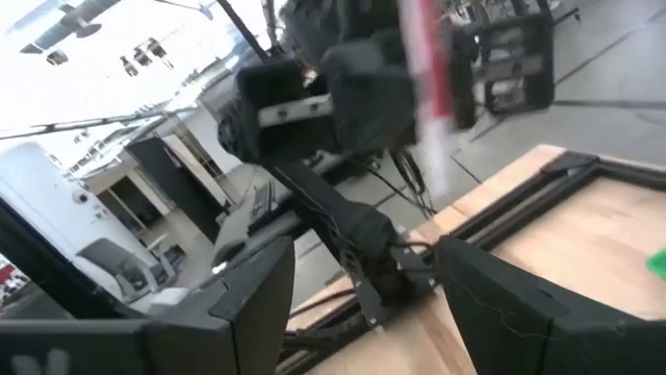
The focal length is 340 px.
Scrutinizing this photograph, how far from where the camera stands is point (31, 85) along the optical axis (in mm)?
3289

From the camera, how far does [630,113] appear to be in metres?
2.020

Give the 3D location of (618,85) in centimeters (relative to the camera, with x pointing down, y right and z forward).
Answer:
(-71.9, 197.3, 232.6)

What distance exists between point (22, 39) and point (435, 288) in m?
3.945

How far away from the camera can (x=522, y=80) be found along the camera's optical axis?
20.2 centimetres

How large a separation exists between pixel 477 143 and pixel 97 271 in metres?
3.414

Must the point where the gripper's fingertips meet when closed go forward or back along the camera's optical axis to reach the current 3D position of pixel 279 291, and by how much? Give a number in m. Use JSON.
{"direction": "back", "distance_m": 0.023}

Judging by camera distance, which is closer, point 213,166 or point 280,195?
point 280,195

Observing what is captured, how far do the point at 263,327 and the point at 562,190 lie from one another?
0.578m

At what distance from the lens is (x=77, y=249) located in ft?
11.063

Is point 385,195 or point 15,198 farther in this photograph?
point 15,198

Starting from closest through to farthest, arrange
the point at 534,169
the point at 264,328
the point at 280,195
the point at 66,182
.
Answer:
the point at 264,328 → the point at 534,169 → the point at 280,195 → the point at 66,182

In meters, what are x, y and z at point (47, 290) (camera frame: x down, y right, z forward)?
(0.130, -0.373, 0.435)

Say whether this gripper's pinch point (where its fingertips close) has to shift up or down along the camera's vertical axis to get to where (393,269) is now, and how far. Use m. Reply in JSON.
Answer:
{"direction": "down", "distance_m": 0.104}

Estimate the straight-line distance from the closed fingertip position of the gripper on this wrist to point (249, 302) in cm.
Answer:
5.1

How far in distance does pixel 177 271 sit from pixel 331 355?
12.104 feet

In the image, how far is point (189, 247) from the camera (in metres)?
4.180

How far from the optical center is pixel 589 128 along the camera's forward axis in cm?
212.9

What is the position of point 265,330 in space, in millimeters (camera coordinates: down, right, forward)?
(32, -15, 76)

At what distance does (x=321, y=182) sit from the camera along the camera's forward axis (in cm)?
52.4

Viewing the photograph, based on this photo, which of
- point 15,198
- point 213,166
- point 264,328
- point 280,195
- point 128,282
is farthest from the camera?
point 213,166

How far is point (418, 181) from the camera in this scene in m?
1.413

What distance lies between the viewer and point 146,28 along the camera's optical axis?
365.8 centimetres

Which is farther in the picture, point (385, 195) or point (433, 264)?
point (385, 195)

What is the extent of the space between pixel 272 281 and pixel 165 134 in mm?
4545

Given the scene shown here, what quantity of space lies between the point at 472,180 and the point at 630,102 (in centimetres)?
103.4

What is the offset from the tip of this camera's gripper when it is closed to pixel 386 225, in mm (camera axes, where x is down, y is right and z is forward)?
(36, 69, 406)
